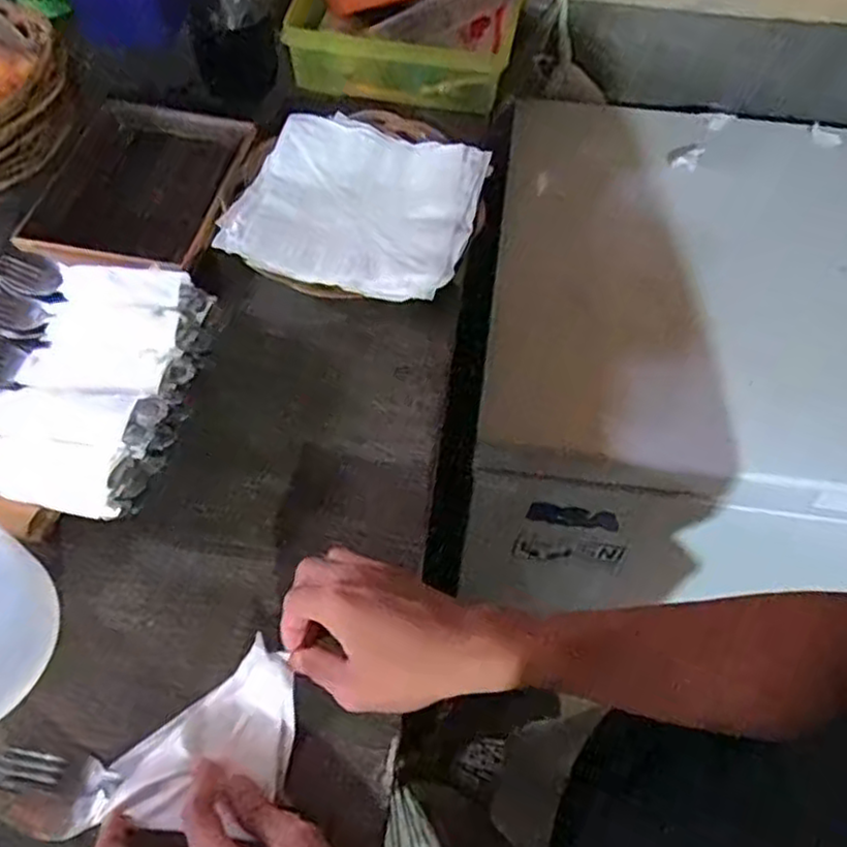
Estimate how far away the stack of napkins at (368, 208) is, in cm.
67.8
